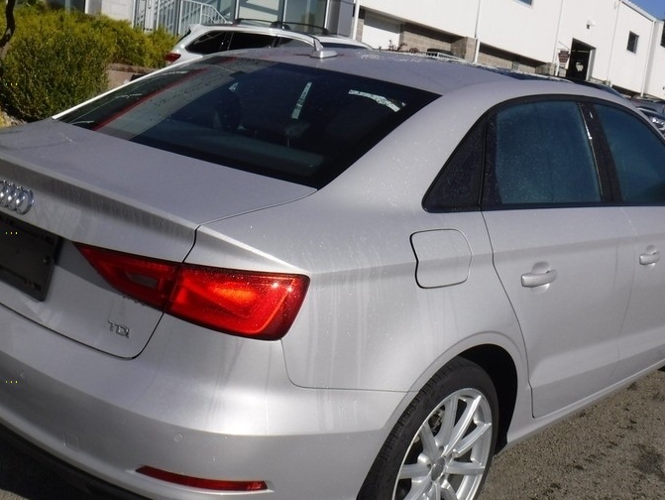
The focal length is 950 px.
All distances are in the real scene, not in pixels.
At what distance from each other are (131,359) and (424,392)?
89cm

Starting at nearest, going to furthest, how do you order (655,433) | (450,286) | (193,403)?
(193,403), (450,286), (655,433)

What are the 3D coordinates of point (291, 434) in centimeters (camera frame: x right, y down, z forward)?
(-11, 48, 250)

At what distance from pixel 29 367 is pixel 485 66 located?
2.36 meters

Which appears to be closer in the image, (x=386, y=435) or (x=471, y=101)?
(x=386, y=435)

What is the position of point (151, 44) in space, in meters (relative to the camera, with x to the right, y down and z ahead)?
(-2.55, -2.89, 13.39)

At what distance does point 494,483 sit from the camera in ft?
12.7

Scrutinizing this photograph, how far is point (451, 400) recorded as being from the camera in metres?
3.01

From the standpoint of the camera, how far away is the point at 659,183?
15.0ft

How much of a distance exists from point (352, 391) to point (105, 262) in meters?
0.76

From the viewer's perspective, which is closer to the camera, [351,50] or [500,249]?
[500,249]

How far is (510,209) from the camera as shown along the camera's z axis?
3.32 m

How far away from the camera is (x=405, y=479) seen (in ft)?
9.86

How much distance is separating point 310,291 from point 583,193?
177cm

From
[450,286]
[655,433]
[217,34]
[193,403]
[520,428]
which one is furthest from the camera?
[217,34]

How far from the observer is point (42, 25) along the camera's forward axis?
11.6 m

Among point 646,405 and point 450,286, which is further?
point 646,405

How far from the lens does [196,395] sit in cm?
242

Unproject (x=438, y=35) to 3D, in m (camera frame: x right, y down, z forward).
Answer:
(3.55, -7.18, 32.04)

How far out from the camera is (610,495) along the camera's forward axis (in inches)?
154

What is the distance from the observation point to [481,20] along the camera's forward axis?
33112 millimetres

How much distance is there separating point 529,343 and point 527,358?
58 mm

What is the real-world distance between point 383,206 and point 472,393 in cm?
75
